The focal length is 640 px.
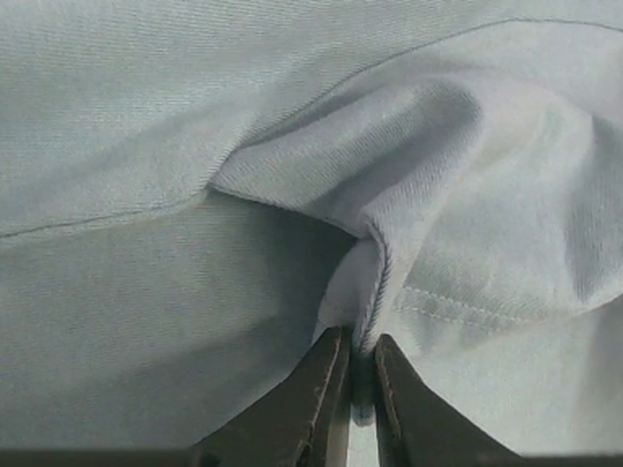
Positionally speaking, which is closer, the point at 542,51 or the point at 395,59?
the point at 395,59

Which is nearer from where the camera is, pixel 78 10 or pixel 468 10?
pixel 78 10

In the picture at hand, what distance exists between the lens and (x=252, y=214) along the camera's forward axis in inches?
5.90

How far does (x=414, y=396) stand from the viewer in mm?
99

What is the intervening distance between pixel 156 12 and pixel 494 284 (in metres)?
0.11

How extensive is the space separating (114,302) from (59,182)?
1.02 inches

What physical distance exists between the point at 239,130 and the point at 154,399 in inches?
2.40

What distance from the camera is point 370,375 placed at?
0.14 m

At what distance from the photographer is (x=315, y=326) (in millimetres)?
156

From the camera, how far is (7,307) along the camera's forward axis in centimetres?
12.0

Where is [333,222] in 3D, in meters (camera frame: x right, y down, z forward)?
(0.005, -0.002, 0.151)

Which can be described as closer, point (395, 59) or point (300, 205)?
point (300, 205)

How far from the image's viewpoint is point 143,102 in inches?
5.19

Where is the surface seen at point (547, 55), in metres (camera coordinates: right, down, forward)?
(0.078, -0.059, 0.207)

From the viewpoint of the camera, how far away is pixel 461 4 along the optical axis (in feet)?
0.58

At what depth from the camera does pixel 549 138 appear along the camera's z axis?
19.1cm

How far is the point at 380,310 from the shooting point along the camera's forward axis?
141 millimetres

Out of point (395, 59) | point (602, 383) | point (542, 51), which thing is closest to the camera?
point (395, 59)

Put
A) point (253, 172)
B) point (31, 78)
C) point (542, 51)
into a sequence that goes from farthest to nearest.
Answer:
point (542, 51) > point (253, 172) > point (31, 78)

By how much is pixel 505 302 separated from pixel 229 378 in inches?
3.07

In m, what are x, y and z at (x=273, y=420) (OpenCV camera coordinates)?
(-0.005, 0.027, 0.091)

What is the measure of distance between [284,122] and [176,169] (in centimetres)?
3.0
